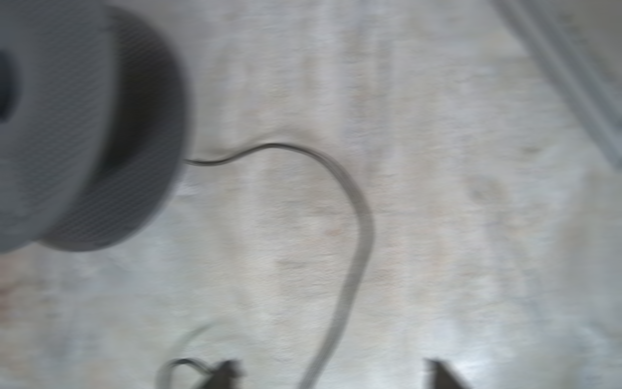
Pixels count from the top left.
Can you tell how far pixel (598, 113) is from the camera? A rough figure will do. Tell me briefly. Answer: Around 18 cm.
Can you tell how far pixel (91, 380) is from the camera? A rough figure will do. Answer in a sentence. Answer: Pixel (91, 380) sits about 23 cm away.
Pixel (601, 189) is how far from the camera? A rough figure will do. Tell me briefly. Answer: 17 cm.
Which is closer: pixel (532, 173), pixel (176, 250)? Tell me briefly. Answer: Pixel (532, 173).
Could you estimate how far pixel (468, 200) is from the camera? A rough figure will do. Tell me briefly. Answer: Estimated at 18 cm.
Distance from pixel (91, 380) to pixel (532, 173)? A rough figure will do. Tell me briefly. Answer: Looks like 37 cm.
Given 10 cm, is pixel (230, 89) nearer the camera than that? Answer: no
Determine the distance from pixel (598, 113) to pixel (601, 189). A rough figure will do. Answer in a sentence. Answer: My estimate is 5 cm.
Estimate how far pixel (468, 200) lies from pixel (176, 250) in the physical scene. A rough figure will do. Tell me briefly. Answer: Roughly 22 cm in a straight line.
